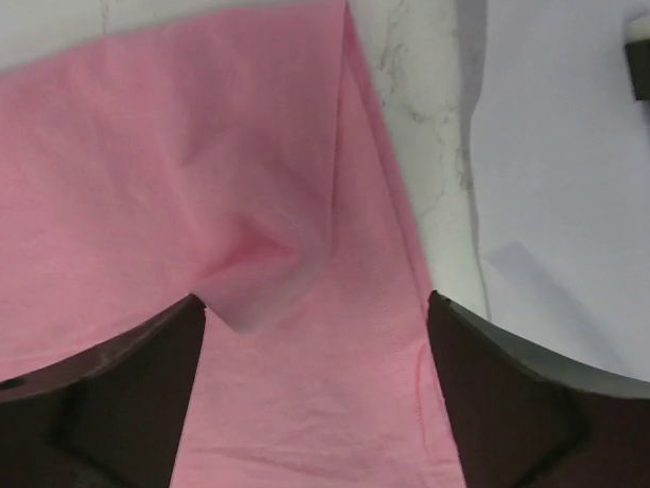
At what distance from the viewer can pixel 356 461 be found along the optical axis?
21.0 cm

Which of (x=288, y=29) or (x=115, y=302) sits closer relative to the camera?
(x=288, y=29)

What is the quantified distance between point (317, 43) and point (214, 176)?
65 mm

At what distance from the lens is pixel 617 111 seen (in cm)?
16.5

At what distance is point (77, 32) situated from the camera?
0.152m

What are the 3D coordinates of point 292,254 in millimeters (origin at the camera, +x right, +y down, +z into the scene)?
(-13, 4, 171)

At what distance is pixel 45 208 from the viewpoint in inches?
6.70

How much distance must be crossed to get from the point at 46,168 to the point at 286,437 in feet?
0.536

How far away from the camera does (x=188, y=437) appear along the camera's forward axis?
203mm

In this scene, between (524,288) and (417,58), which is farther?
(524,288)

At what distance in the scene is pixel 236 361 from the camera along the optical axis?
19.2 cm

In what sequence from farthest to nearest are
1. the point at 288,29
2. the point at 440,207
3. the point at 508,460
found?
the point at 440,207 > the point at 288,29 > the point at 508,460

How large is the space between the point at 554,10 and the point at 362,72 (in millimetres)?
73

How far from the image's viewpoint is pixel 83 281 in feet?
0.589

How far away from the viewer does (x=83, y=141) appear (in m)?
0.163

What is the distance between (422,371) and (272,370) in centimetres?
7.1

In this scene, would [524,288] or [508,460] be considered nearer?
[508,460]

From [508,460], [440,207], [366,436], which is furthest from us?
[366,436]

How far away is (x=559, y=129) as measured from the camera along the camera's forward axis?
166 millimetres

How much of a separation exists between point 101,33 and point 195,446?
189 mm

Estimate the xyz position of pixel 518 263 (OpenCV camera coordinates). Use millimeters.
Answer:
(85, 9, 181)

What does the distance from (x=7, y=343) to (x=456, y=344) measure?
0.198 m

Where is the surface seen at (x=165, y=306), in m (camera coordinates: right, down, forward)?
(-0.072, 0.028, 0.184)
